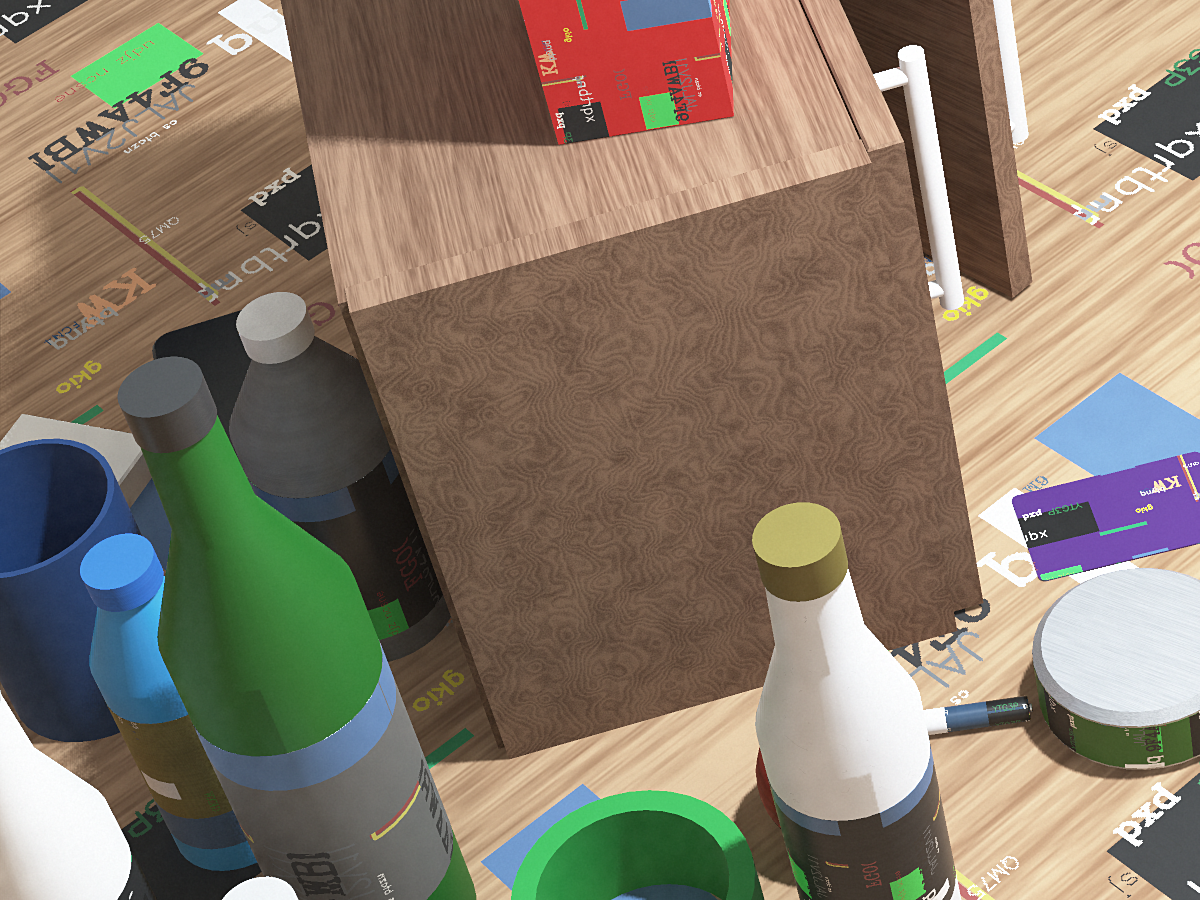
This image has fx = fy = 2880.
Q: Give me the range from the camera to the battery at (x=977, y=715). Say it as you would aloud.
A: one hundred eighteen centimetres
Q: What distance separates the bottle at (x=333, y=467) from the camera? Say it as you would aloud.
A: one hundred twenty centimetres
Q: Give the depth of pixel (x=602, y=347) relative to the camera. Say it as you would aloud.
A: one hundred nine centimetres
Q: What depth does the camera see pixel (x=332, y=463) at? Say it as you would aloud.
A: one hundred twenty centimetres
